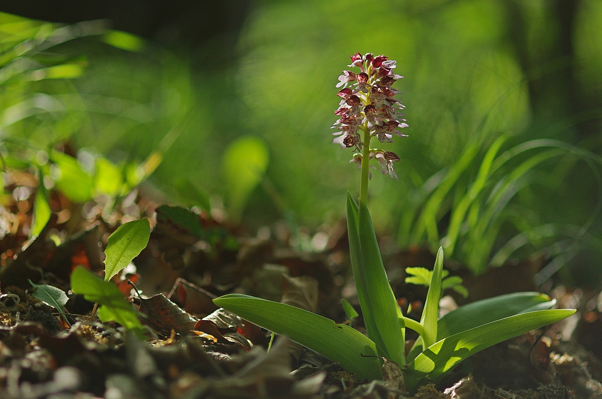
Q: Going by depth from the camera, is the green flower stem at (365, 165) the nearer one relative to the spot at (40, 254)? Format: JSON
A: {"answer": true}
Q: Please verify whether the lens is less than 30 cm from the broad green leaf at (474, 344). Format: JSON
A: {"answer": false}
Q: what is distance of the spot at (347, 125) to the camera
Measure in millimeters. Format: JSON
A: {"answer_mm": 419}
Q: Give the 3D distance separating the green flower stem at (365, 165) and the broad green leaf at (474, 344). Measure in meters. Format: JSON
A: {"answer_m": 0.157}
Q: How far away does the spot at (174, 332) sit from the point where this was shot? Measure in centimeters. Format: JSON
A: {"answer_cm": 44.3}
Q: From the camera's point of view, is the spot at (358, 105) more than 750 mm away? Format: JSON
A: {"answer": false}
